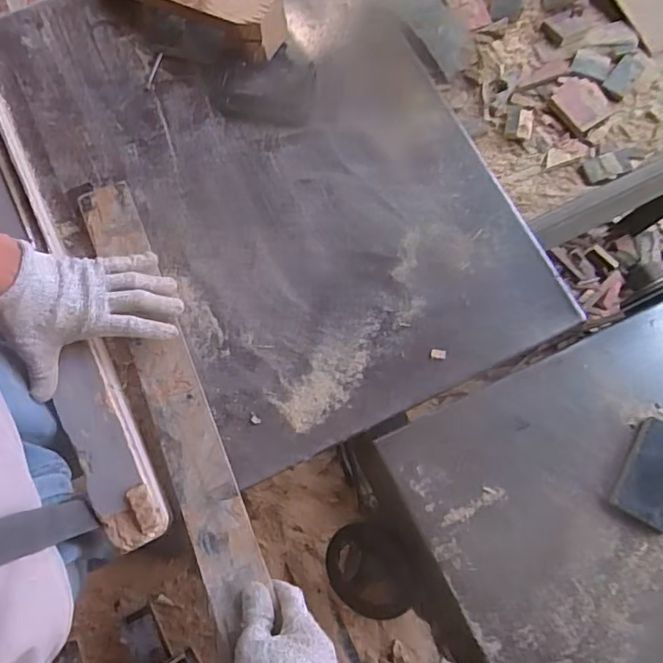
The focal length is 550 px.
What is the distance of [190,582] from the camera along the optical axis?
4.070 ft

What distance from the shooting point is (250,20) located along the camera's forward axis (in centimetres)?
68.0

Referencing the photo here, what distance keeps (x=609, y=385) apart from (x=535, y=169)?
306mm

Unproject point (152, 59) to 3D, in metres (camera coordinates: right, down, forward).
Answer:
(-0.254, -0.380, 0.749)

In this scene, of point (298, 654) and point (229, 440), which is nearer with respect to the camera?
point (298, 654)

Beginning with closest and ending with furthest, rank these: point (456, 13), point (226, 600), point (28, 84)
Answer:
1. point (226, 600)
2. point (28, 84)
3. point (456, 13)

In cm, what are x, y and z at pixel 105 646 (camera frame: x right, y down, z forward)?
(-53.2, 73.9, 121.5)

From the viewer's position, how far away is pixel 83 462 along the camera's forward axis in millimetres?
535

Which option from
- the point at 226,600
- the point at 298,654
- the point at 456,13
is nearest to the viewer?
the point at 298,654

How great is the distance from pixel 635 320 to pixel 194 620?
1.08m

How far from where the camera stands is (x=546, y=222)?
0.74 m

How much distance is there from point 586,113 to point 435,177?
0.851ft

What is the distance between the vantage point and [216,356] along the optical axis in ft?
2.06

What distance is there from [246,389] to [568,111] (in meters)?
0.58

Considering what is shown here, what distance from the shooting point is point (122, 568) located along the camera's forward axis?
4.067 ft

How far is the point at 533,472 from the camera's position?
0.61 metres

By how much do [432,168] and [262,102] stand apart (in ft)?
0.78

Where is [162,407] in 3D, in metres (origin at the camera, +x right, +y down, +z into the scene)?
(-0.189, 0.085, 0.587)

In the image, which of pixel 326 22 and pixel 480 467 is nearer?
pixel 480 467

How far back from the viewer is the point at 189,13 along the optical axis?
0.71 m

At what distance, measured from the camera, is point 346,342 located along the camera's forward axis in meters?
0.64

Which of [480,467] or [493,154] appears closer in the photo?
[480,467]

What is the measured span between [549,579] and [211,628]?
2.903ft
